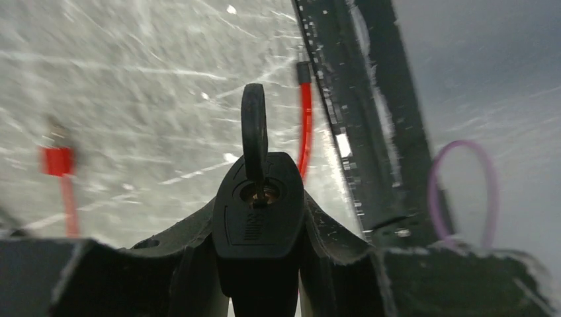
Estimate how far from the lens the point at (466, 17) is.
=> 36.8 centimetres
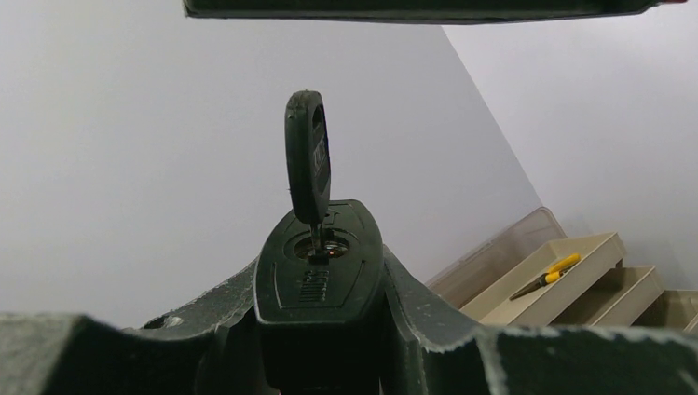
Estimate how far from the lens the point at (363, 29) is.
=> 92.5 centimetres
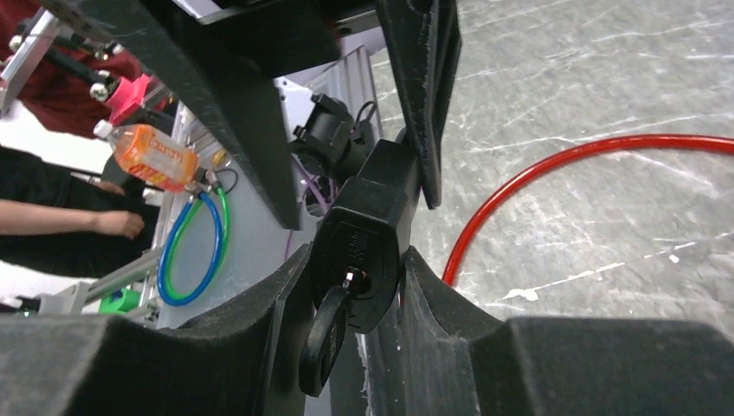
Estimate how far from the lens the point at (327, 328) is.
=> 10.2 centimetres
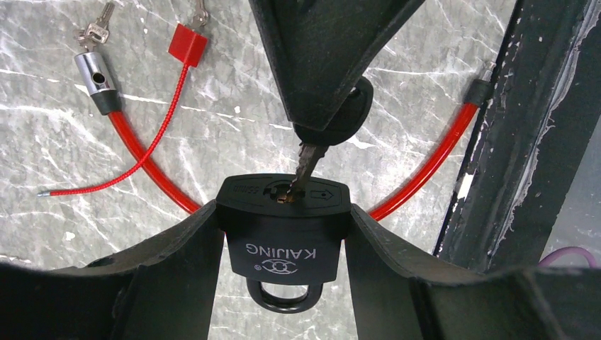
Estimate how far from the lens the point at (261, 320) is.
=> 39.2 centimetres
